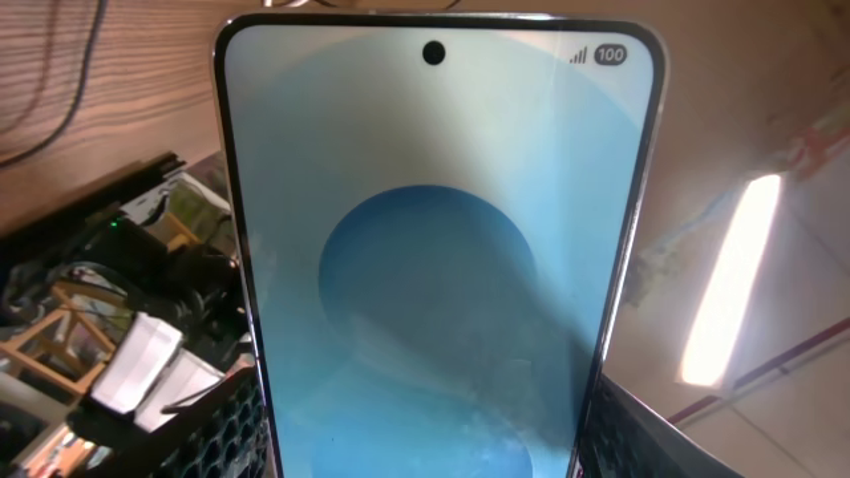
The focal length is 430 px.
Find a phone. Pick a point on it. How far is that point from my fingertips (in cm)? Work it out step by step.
Where the fingertips would meet: at (421, 393), depth ≈ 9.5 cm
Phone: at (438, 134), depth ≈ 6.9 cm
Ahead = object depth - fingertip depth = 6.9 - 9.5 = -2.6 cm
Right of the fingertips ≈ 0.3 cm
Down from the fingertips ≈ -5.1 cm
Straight-line distance = √(ahead² + right² + down²) = √((-2.6)² + 0.3² + (-5.1)²) = 5.7 cm
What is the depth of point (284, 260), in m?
0.079
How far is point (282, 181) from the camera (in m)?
0.073
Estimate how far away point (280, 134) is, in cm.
7.0
